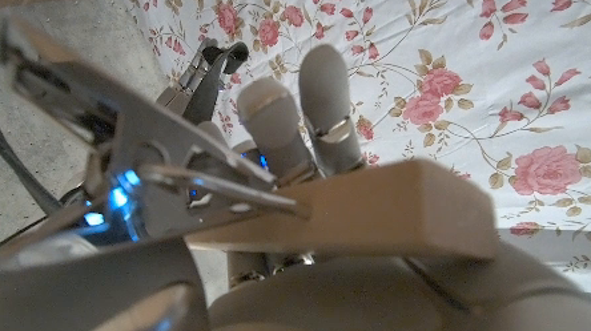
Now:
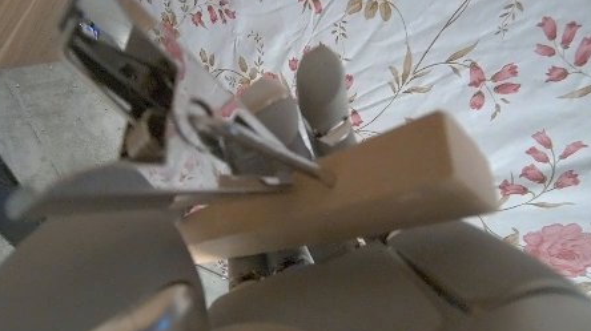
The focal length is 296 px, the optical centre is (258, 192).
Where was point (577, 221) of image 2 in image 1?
[563, 143]
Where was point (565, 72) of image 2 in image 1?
[569, 1]
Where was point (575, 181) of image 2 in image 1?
[566, 106]
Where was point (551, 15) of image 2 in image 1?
out of view
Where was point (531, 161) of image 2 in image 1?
[530, 89]
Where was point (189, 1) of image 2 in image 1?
out of view
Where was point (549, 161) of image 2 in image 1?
[545, 88]
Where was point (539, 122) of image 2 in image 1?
[541, 51]
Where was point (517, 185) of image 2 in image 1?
[515, 112]
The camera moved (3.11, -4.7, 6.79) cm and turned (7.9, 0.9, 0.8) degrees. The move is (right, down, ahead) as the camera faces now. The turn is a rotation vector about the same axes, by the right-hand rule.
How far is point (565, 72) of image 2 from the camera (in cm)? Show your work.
In image 1: (569, 1)
Lens distortion: small, but non-square pixels can throw off triangulation
Depth ≈ 34.5 cm
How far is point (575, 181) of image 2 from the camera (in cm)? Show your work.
In image 1: (566, 106)
Lens distortion: small, but non-square pixels can throw off triangulation
Depth ≈ 37.8 cm
